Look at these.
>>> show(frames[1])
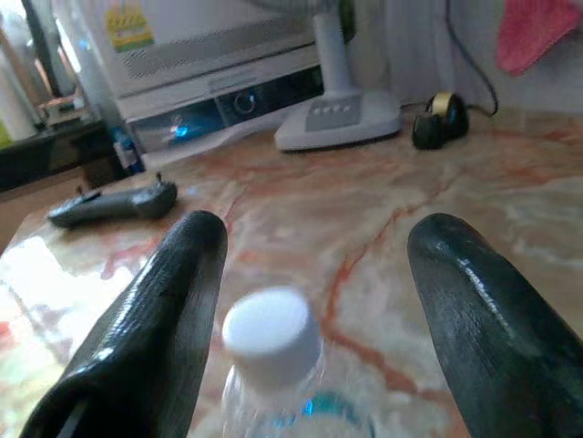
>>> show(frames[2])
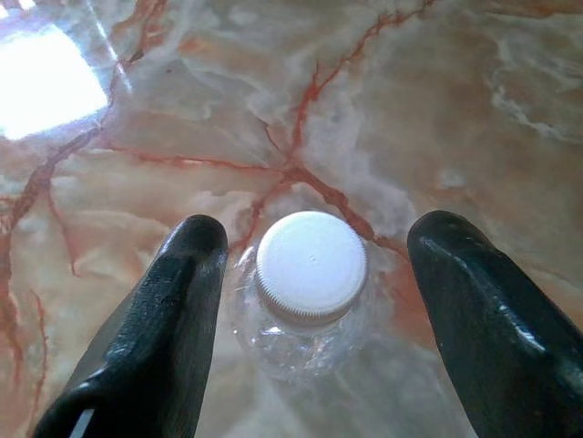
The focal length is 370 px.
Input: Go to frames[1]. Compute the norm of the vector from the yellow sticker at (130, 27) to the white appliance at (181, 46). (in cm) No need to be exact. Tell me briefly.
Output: That's roughly 11 centimeters.
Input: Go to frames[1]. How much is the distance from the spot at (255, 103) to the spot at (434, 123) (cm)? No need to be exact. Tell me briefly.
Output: They're about 55 centimeters apart.
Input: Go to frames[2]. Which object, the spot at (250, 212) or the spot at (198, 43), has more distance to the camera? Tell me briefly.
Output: That would be the spot at (198, 43).
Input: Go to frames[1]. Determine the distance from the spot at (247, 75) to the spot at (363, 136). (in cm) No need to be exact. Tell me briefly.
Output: Around 46 centimeters, point to point.
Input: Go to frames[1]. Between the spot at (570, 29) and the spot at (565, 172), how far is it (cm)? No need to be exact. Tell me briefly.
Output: Looks like 29 centimeters.
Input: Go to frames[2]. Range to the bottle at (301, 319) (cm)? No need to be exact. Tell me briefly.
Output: Depth: 9 centimeters.
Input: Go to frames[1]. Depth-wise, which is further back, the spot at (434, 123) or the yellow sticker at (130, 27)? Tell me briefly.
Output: The yellow sticker at (130, 27), it's more distant.
